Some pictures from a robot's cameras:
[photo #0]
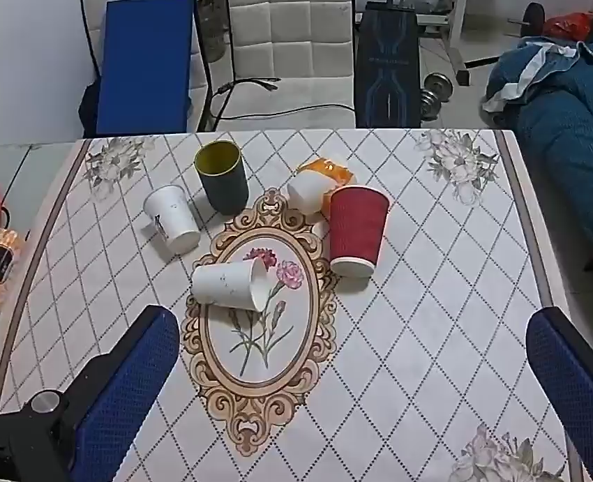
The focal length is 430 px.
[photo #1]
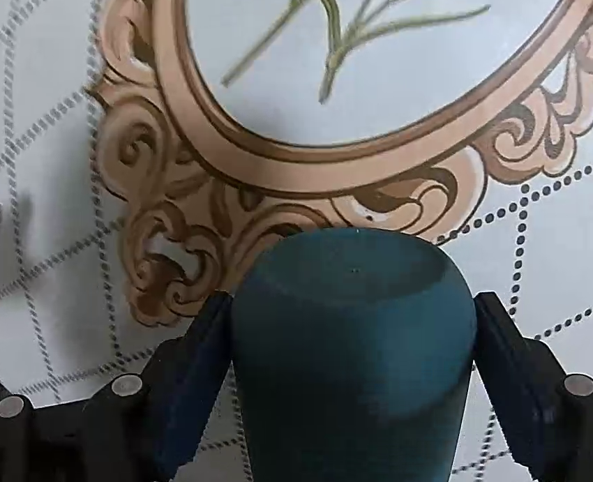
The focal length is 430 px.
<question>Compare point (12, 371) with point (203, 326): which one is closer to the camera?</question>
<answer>point (203, 326)</answer>
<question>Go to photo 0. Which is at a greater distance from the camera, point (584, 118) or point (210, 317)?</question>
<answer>point (584, 118)</answer>
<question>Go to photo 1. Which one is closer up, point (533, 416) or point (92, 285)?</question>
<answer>point (533, 416)</answer>
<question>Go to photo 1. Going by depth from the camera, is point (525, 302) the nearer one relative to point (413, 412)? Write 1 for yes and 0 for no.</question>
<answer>0</answer>
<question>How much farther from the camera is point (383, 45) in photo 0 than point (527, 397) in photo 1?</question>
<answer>173.2 cm</answer>
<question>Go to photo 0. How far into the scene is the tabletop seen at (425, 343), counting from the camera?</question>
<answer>roughly 53.9 cm</answer>
